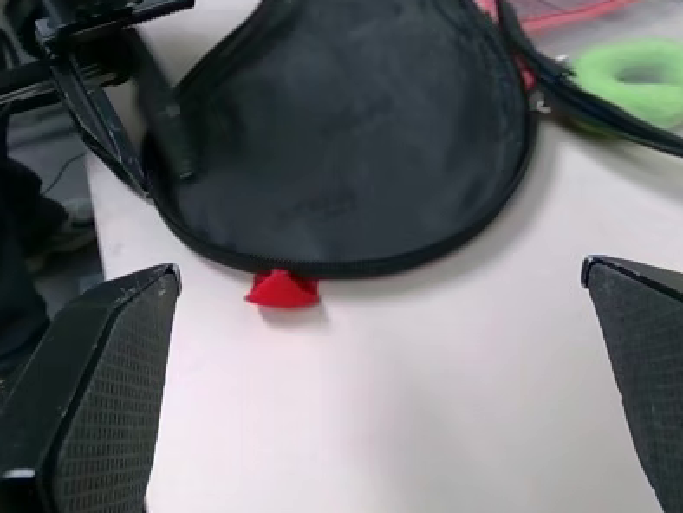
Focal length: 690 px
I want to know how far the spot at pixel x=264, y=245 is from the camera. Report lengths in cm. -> Roughly 27.5 centimeters.
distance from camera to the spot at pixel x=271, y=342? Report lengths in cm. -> Close to 24.9 centimeters.
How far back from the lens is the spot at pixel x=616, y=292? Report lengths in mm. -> The camera is 97 millimeters from the spot at pixel x=616, y=292.
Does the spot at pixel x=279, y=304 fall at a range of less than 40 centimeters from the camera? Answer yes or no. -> yes
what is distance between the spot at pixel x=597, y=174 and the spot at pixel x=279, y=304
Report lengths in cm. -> Close to 14.7 centimeters.
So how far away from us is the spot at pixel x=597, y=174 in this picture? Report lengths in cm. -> It's about 29.3 centimeters away.
